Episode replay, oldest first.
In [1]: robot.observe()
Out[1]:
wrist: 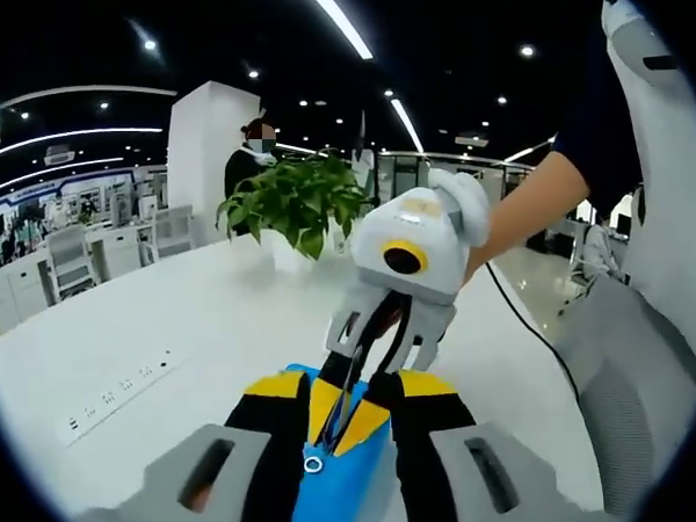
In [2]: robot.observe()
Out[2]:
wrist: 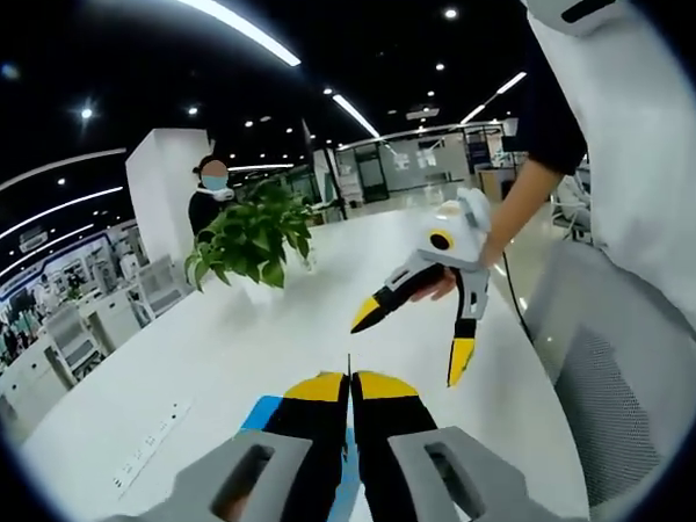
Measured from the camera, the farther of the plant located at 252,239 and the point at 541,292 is the plant located at 252,239.
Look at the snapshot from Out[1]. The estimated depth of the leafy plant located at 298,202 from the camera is 0.55m.
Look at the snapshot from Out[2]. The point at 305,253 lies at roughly 0.72m from the camera.
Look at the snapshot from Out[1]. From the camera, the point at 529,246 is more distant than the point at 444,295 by 4.22m.
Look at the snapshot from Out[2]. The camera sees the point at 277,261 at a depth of 0.61m.
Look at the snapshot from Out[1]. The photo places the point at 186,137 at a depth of 2.48m.
